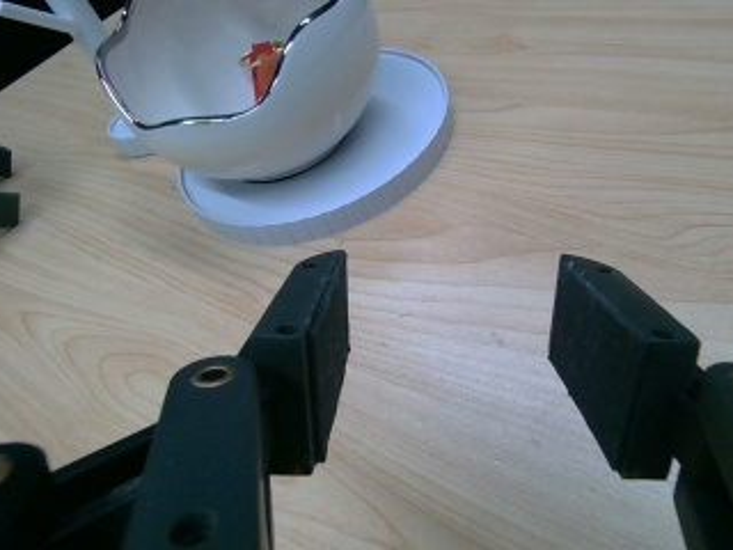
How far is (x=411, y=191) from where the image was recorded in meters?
0.26

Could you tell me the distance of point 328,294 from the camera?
0.09m

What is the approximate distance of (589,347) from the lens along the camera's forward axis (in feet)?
0.29

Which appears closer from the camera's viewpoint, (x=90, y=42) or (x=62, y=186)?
(x=90, y=42)

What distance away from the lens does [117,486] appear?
6.9cm

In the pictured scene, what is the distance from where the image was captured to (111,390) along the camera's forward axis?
0.23 metres

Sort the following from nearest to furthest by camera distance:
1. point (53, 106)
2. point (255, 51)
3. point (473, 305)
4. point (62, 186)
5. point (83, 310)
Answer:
point (473, 305) → point (83, 310) → point (255, 51) → point (62, 186) → point (53, 106)

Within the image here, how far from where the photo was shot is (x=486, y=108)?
28.6 centimetres

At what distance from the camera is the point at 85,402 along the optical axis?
0.23 meters

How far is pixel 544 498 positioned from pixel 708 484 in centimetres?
9.9

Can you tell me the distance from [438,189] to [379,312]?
0.255ft

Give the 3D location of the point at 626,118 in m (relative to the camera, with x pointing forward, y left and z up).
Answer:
(0.248, -0.136, 0.082)

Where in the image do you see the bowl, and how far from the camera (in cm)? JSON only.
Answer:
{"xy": [241, 79], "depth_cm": 31.3}

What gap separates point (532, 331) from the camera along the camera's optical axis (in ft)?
0.62

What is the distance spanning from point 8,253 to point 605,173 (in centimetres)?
35.8

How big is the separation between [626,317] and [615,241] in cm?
14.4

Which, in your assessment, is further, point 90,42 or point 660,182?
point 90,42

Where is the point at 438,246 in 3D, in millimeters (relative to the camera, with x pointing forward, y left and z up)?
(231, -34, 13)
